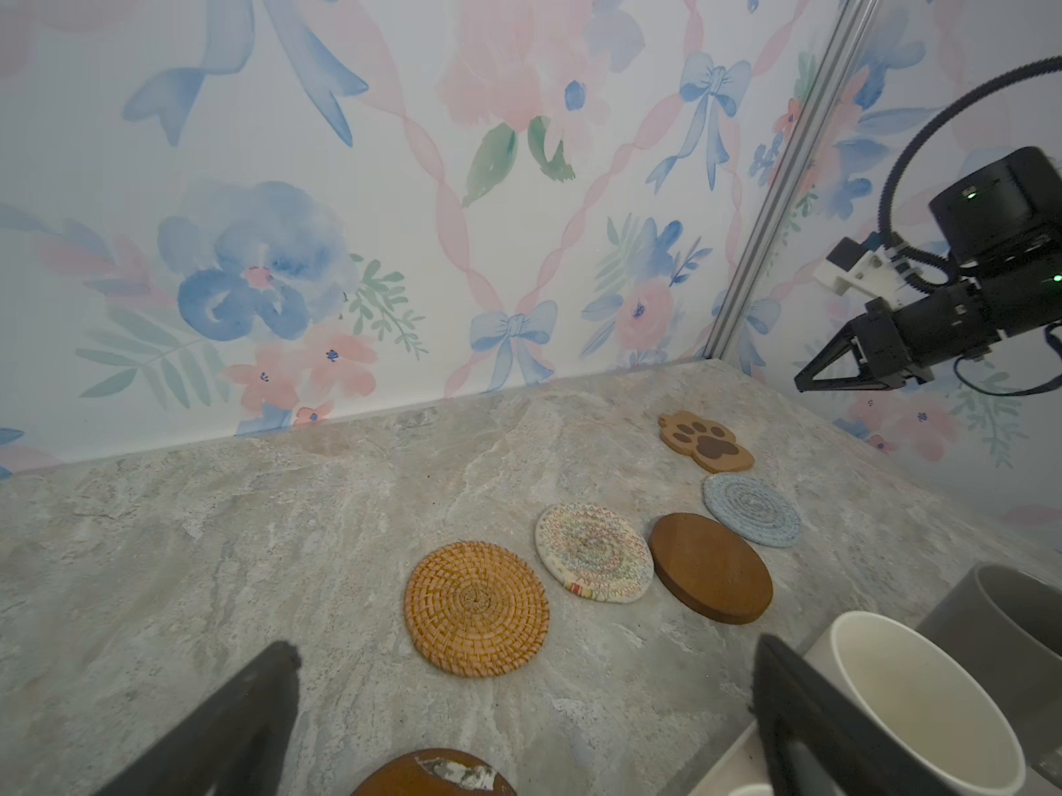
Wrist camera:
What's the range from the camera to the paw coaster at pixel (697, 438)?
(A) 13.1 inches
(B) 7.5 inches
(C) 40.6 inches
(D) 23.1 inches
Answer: D
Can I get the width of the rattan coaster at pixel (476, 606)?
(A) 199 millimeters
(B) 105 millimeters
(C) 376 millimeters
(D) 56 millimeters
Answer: B
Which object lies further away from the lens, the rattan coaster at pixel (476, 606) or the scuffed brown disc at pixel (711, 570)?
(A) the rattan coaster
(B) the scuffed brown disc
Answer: B
